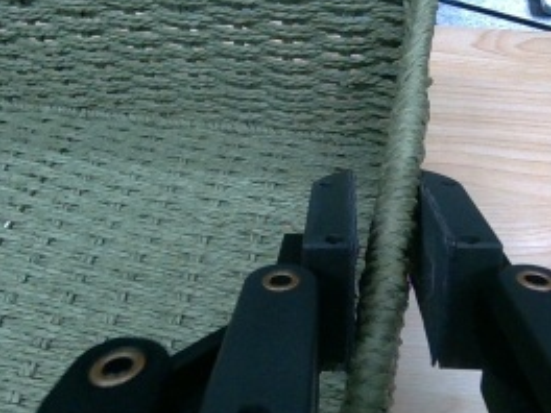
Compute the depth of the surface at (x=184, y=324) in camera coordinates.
About 19.1 centimeters from the camera.
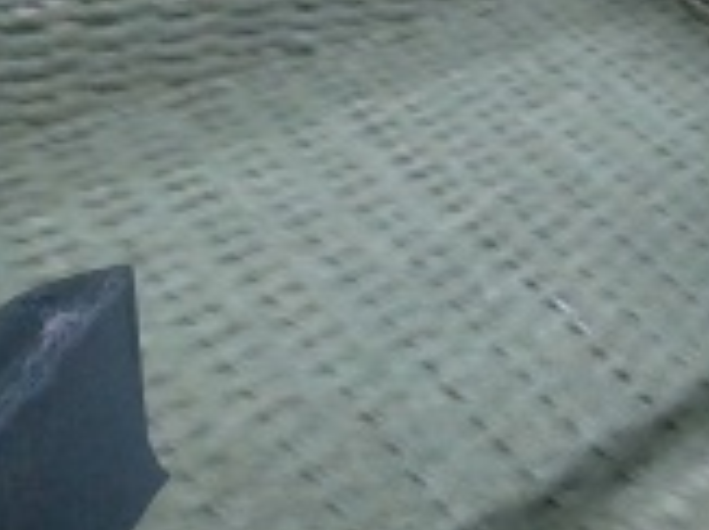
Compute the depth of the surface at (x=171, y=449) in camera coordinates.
About 25.9 centimeters from the camera.
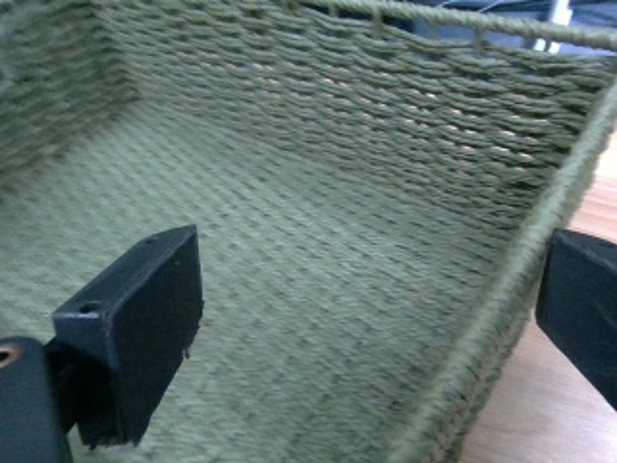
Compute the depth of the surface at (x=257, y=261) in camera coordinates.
About 25.6 centimeters from the camera.
